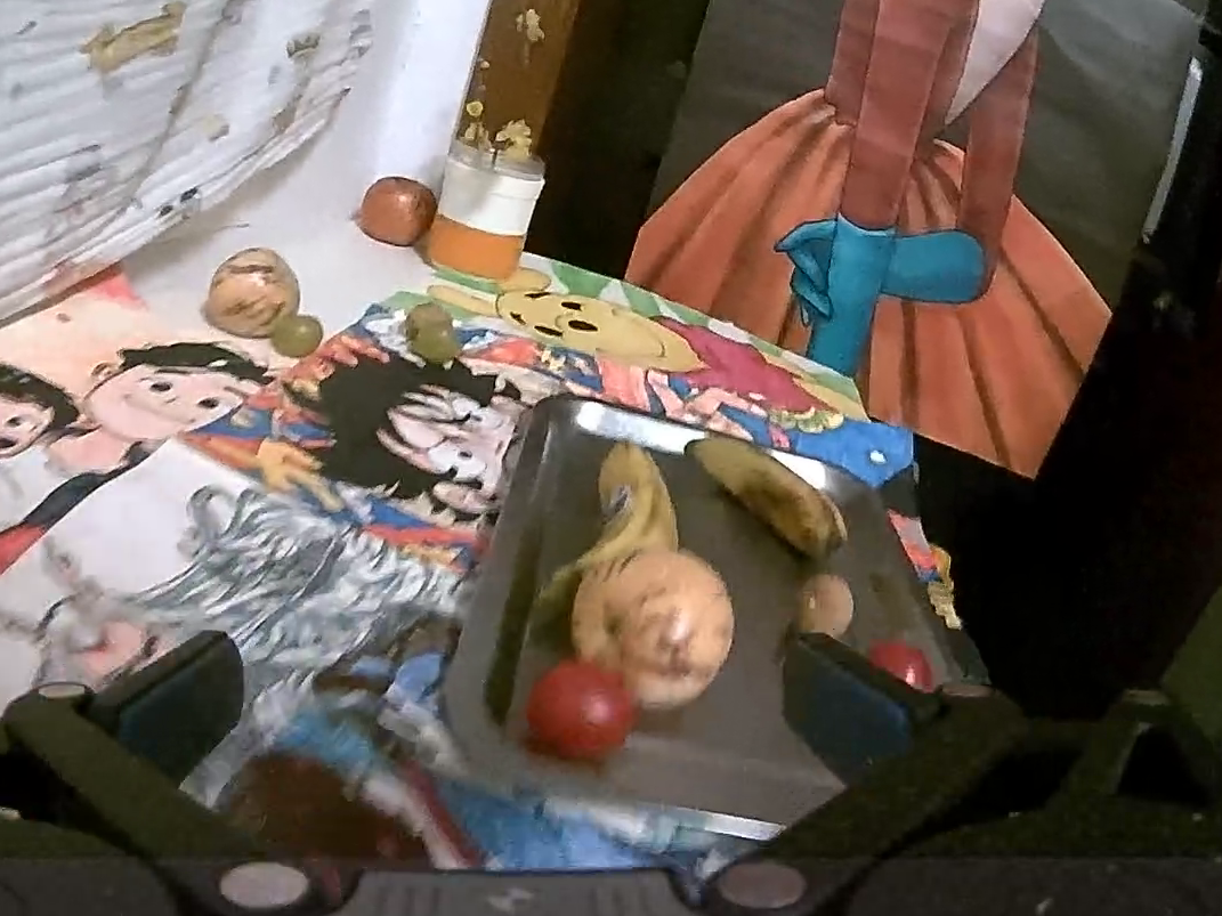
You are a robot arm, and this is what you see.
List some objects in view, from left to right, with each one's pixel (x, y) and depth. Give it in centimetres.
1. anime poster: [378, 437], 41.3 cm
2. small brown fruit: [430, 331], 52.5 cm
3. red tomato: [577, 710], 24.6 cm
4. banana: [637, 507], 34.8 cm
5. metal tray: [730, 759], 26.9 cm
6. banana: [801, 516], 40.9 cm
7. small brown fruit: [826, 602], 33.5 cm
8. red tomato: [898, 658], 29.6 cm

